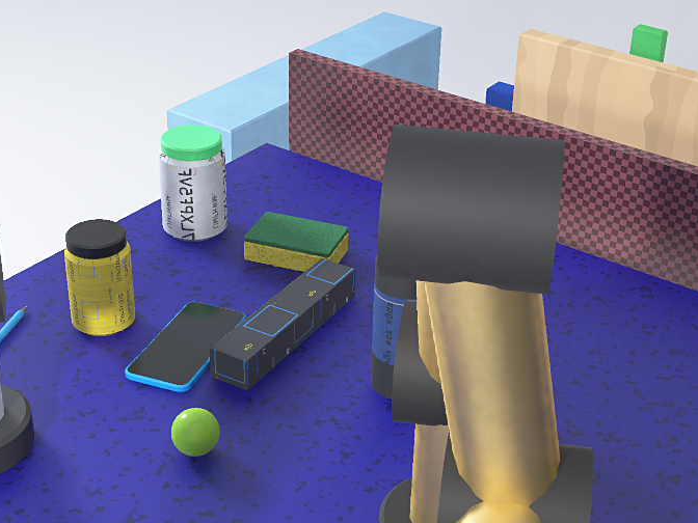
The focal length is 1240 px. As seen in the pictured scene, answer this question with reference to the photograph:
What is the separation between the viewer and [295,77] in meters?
1.695

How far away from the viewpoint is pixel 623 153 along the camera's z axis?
4.723 feet

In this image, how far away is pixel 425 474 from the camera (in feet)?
3.136

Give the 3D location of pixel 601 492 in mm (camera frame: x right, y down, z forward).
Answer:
(222, 203, 1086)

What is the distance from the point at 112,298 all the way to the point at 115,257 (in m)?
0.044

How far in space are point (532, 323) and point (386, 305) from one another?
0.402m

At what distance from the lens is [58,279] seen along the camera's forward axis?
1.373m

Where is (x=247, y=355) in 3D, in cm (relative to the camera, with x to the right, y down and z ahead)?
(-9.7, 9.0, 119.5)

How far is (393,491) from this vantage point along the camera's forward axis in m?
1.031

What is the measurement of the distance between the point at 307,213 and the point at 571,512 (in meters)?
0.764

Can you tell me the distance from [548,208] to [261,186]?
92.0 centimetres

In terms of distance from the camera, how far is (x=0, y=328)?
1.289 meters

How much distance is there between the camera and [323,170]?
1619 mm

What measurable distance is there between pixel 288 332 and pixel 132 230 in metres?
0.317

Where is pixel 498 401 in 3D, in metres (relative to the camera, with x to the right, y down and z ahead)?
(0.093, 0.087, 0.770)

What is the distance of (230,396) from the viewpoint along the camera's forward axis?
119.6 centimetres

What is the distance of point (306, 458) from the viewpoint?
1120 millimetres

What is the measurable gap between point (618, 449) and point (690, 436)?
7.5 cm
